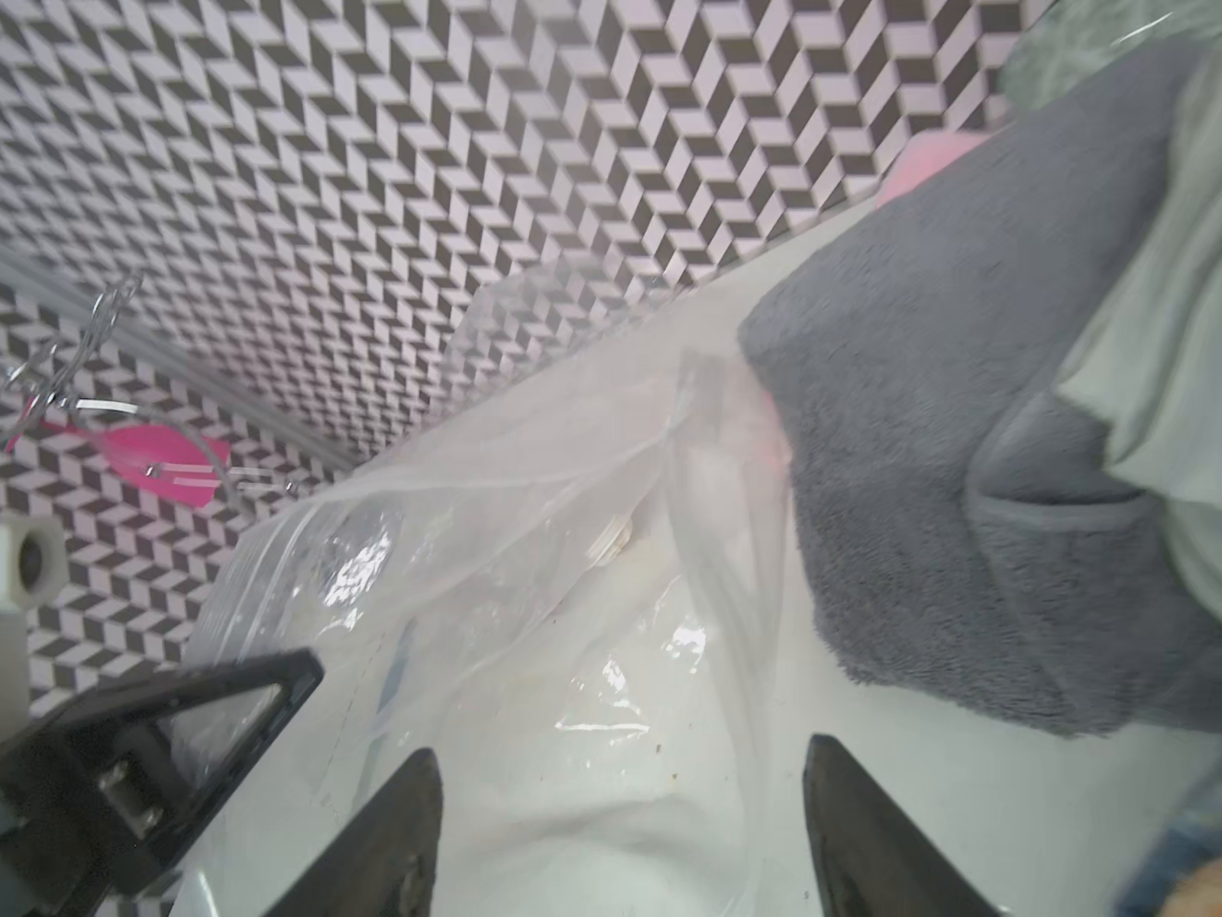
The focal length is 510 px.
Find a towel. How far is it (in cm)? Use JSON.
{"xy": [998, 594], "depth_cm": 17.1}
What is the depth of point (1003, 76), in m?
0.341
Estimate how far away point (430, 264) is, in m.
0.539
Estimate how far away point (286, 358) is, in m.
0.697
